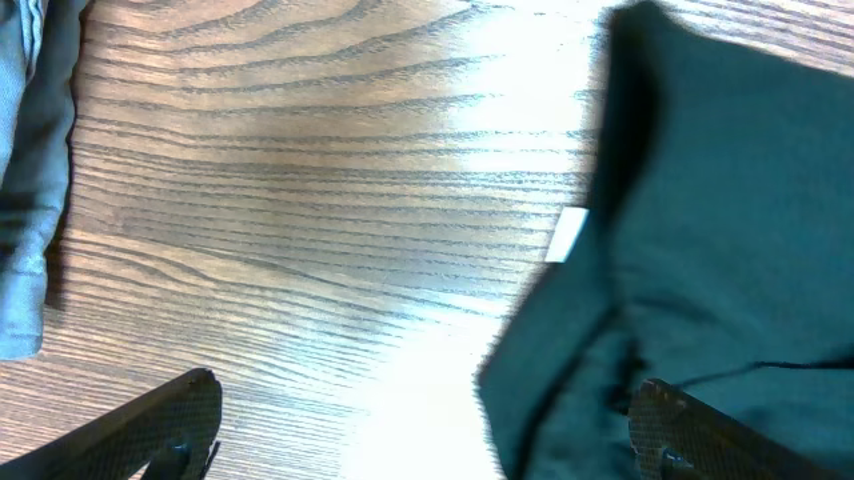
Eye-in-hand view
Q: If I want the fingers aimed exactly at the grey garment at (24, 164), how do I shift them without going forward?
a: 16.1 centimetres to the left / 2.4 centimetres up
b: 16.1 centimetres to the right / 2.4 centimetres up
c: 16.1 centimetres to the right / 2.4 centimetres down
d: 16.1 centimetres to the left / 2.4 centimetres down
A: a
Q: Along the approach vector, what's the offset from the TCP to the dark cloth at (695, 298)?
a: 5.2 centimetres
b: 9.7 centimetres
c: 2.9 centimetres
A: b
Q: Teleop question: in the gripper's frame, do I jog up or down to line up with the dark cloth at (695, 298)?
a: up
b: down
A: b
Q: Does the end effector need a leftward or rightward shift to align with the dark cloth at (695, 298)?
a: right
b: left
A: a
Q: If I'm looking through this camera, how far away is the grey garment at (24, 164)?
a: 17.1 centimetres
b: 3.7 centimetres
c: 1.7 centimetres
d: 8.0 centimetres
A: a
